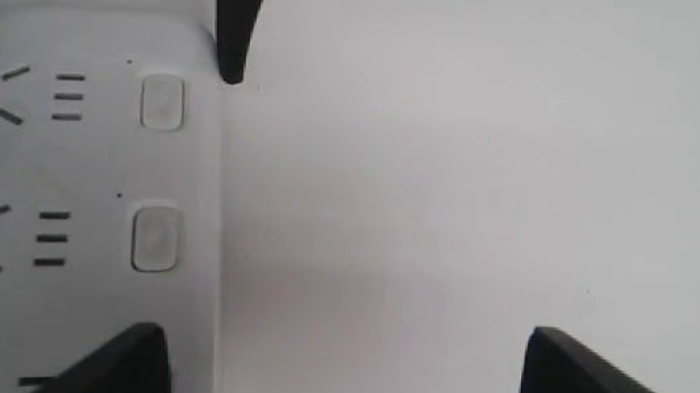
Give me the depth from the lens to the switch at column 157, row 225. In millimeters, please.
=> 171
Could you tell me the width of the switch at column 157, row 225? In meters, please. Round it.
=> 0.01
